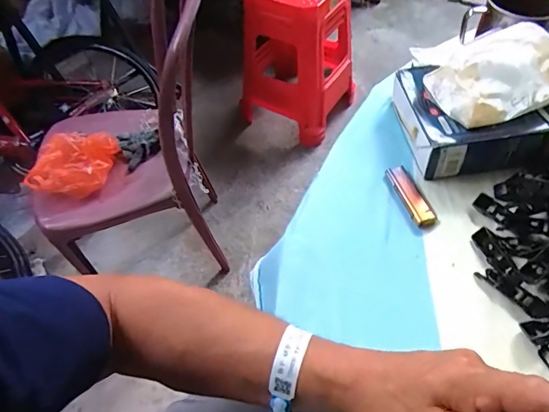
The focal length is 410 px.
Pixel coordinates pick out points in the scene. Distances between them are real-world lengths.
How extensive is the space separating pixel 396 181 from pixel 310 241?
122mm

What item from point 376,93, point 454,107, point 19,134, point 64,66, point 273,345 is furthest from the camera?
point 64,66

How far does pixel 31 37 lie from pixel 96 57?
296mm

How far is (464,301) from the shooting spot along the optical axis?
373 mm

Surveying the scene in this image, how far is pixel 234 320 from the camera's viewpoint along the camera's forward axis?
0.33 meters

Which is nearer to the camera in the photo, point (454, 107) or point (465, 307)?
point (465, 307)

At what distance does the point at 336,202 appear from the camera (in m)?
0.45

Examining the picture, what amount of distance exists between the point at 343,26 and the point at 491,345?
1.54m

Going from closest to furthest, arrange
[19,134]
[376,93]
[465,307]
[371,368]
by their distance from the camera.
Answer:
[371,368] < [465,307] < [376,93] < [19,134]

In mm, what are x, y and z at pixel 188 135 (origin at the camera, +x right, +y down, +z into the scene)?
(-223, -183, 1075)

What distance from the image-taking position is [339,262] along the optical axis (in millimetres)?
418

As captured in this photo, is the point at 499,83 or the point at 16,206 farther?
the point at 16,206

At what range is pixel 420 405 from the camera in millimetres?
250

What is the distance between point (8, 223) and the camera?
1624 millimetres

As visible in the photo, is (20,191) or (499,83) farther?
(20,191)

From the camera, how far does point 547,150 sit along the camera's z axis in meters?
0.44

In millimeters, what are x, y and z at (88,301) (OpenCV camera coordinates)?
(-147, 76, 332)

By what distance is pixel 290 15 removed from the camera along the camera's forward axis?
1442 mm

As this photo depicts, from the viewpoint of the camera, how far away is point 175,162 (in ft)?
3.04

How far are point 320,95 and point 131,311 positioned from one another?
1.40m

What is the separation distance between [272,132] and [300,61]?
12.23 inches

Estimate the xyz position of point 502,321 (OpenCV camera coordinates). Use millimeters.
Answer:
(206, 104, 356)

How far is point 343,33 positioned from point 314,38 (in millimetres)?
252
